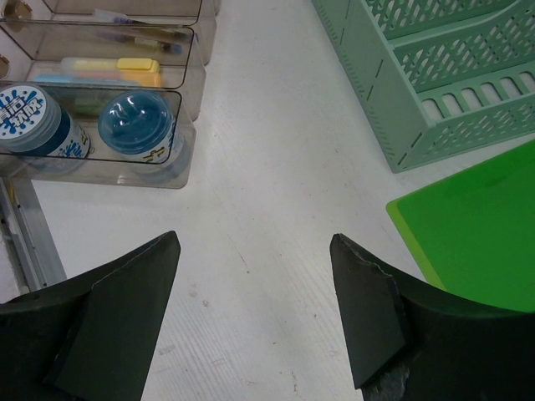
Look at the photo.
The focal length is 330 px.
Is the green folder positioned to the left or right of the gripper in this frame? right
